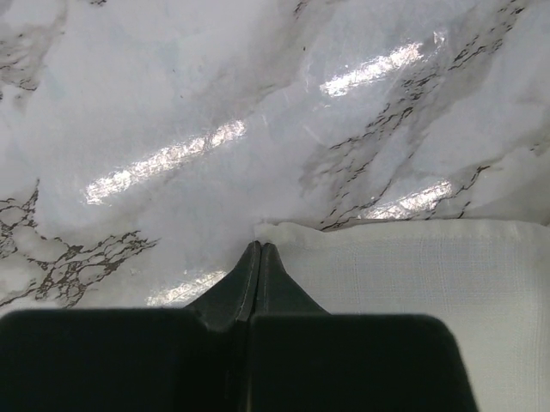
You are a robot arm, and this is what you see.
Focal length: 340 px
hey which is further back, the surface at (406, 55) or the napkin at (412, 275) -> The napkin at (412, 275)
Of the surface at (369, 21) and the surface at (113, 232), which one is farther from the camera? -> The surface at (113, 232)
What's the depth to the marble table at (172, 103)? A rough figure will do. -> 138 mm
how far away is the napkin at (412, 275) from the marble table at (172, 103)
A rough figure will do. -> 130 mm
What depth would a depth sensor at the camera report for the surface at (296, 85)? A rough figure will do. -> 136 mm
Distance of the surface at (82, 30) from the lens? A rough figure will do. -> 132 mm
